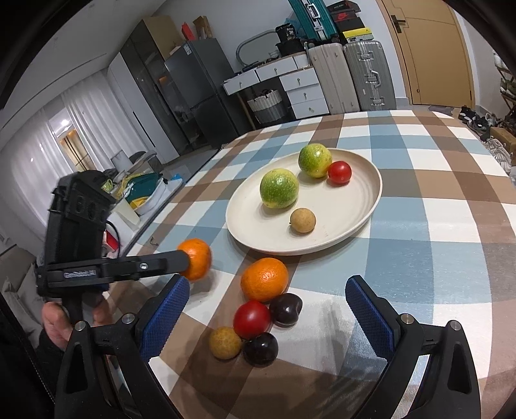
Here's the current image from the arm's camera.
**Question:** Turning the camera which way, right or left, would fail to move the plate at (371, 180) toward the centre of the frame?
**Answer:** Left.

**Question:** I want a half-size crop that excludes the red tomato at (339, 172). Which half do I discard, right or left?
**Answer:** Right.

